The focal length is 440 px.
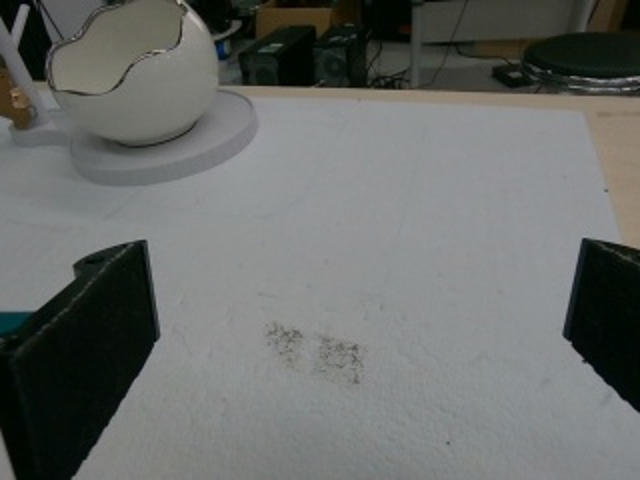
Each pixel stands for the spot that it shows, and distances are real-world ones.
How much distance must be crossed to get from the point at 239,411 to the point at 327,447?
41mm

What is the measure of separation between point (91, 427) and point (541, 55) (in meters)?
1.214

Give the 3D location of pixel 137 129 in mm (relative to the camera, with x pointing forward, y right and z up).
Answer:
(333, -141, 86)

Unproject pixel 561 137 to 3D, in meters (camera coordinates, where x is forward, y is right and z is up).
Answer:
(0.339, 0.187, 0.080)

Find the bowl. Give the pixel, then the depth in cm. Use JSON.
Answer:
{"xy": [135, 69], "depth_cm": 30.0}

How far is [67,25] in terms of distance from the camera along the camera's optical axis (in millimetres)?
1276

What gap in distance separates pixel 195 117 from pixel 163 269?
15.4cm

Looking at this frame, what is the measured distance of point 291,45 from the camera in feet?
5.408

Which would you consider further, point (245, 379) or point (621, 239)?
point (621, 239)

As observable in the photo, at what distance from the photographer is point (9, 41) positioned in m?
0.386

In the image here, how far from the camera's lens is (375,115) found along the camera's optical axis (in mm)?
397

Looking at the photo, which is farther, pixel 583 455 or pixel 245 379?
pixel 245 379

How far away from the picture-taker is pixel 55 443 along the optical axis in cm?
6.0

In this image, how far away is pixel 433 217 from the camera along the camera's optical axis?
276 mm

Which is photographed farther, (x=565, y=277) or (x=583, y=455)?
(x=565, y=277)

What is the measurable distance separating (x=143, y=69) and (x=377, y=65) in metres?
2.157

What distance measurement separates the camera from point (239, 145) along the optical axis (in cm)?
36.4

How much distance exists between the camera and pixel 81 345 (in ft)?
0.221
